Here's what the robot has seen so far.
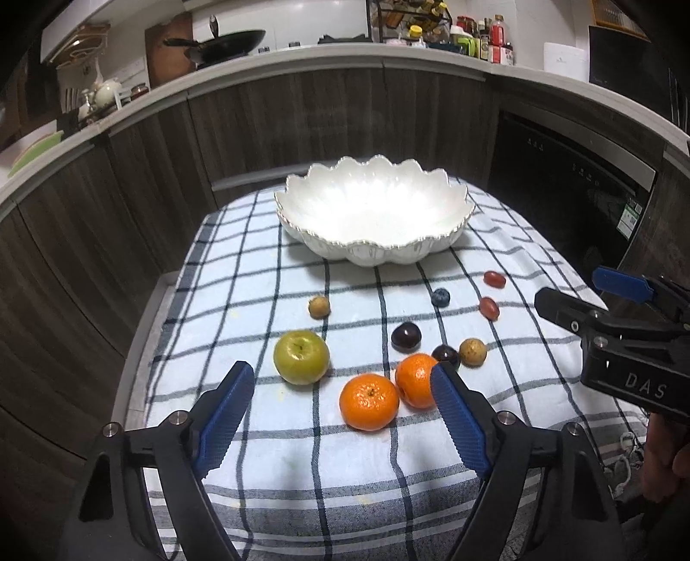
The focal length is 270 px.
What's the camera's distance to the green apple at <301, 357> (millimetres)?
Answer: About 204 mm
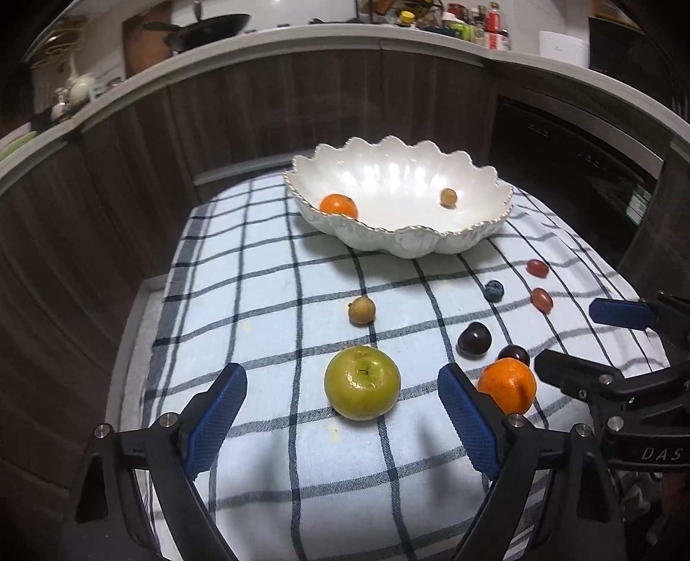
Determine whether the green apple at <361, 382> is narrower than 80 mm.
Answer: Yes
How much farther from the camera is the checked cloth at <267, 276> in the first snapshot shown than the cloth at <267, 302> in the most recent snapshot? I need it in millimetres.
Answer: 90 mm
